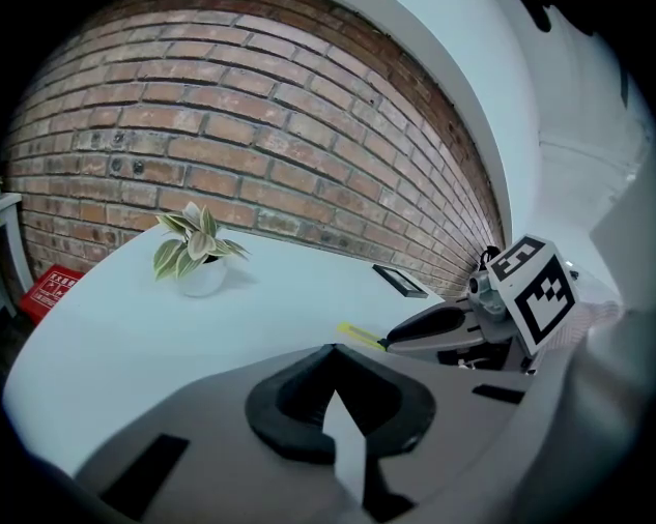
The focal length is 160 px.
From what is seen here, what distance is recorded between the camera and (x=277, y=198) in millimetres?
341

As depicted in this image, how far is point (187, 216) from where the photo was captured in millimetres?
112

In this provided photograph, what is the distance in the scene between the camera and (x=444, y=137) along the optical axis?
0.408m

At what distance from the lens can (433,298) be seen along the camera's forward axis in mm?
425

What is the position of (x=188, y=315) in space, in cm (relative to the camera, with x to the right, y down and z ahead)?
(-13.4, 5.1, 11.6)

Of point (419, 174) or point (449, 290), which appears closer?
point (419, 174)

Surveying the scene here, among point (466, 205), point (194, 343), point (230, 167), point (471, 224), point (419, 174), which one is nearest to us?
point (194, 343)

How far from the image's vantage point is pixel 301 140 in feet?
0.979

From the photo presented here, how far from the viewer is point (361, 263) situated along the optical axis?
0.469 m

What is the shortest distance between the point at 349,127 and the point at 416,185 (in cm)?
29.8

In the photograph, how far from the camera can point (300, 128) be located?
0.285 metres

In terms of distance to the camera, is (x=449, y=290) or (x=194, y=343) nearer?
(x=194, y=343)

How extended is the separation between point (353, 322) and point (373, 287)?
0.153 m

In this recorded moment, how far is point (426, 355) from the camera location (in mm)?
121

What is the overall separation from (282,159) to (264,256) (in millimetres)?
218

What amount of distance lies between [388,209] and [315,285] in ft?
1.190

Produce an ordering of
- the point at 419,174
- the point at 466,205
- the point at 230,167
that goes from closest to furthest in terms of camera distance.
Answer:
the point at 230,167, the point at 419,174, the point at 466,205

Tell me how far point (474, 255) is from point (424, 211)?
2.831ft

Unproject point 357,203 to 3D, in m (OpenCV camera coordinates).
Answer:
(0.081, -0.165, 0.420)

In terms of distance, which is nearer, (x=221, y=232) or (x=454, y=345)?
(x=454, y=345)

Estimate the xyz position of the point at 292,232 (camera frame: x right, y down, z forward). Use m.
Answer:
(-0.091, -0.076, 0.393)

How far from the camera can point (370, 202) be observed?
0.434 metres

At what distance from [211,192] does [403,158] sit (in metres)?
0.527
